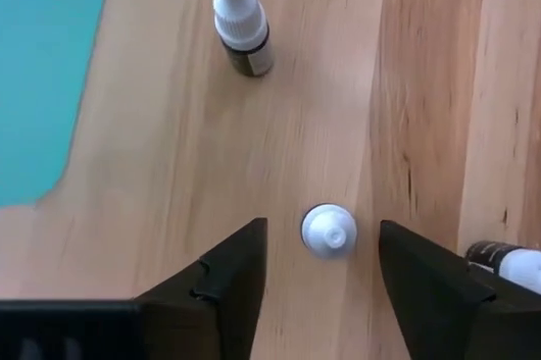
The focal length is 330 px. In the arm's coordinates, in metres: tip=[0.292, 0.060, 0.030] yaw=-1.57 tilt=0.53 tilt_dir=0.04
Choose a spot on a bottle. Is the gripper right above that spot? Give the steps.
Bottle: pixel (241, 21)
Spot straight below the gripper: (326, 237)
Error right in the image ≈ -0.028 m
Error up in the image ≈ 0.068 m
Image right, in the arm's axes = (cos(yaw), sin(yaw)) = (cos(-1.57), sin(-1.57)) = (0.001, -1.000)
Image up, in the arm's axes = (-sin(yaw), cos(yaw)) = (1.000, 0.001)
Move = error right × image right + error up × image up = -0.028 × (0.001, -1.000) + 0.068 × (1.000, 0.001) = (0.068, 0.028) m
New position = tip + move = (0.292, 0.060) + (0.068, 0.028) = (0.360, 0.088) m
Distance to move = √(0.068² + 0.028²) = 0.074 m
Lined up (within 0.02 m)? 0.074 ≥ 0.02, so no
